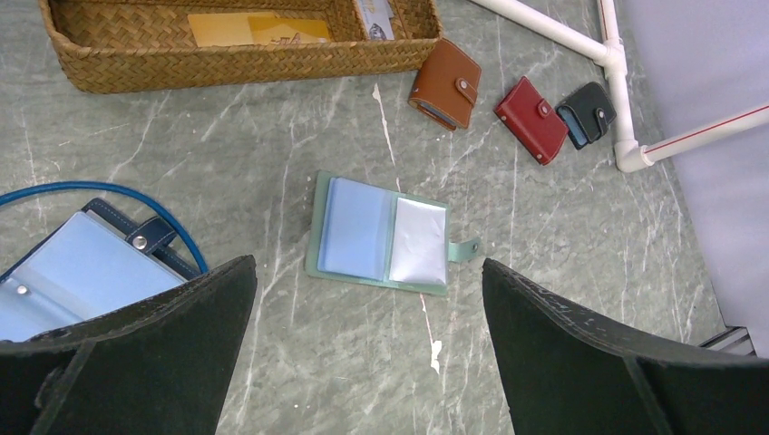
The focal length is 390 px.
1. Which direction, right or left as seen by the camera, moves the red wallet horizontally farther from the thin whitish credit card located at (377, 20)?
right
2. The red wallet sits toward which compass direction, east or west, if this photo was taken with the camera level and looking south?
west
3. Which is nearer to bumping into the bottom border of the picture: the red wallet or the thin whitish credit card located at (377, 20)?
the red wallet
